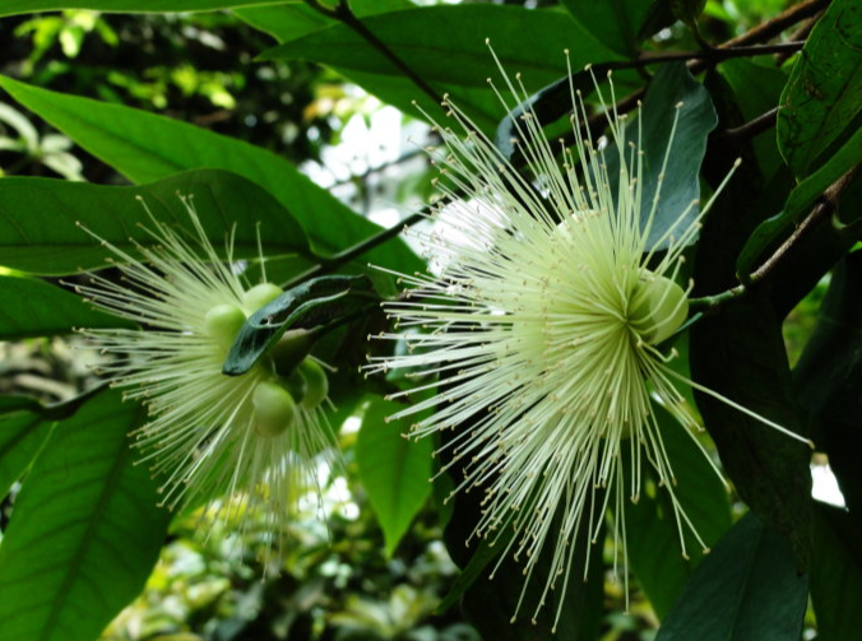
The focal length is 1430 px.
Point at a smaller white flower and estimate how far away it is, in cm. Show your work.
Location: (194, 389)
Edges: (148, 210), (286, 526)
Apparent size = √((286 − 148)² + (526 − 210)²) = 345 px
Actual size ≈ 7.2 cm
Distance from the camera = focal length × actual size / apparent size = 1430 × 7.2 / 345 = 29.8 cm
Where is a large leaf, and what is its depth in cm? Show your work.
Location: (747, 374)
Edges: (732, 152), (801, 565)
Apparent size = √((801 − 732)² + (565 − 152)²) = 419 px
Actual size ≈ 7.1 cm
Distance from the camera = focal length × actual size / apparent size = 1430 × 7.1 / 419 = 24.2 cm
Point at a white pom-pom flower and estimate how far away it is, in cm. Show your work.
Location: (546, 335)
Edges: (519, 83), (557, 618)
Apparent size = √((557 − 519)² + (618 − 83)²) = 536 px
Actual size ≈ 9.6 cm
Distance from the camera = focal length × actual size / apparent size = 1430 × 9.6 / 536 = 25.6 cm
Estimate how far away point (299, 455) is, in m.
0.307
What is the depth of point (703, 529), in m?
0.325
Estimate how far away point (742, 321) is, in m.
0.245
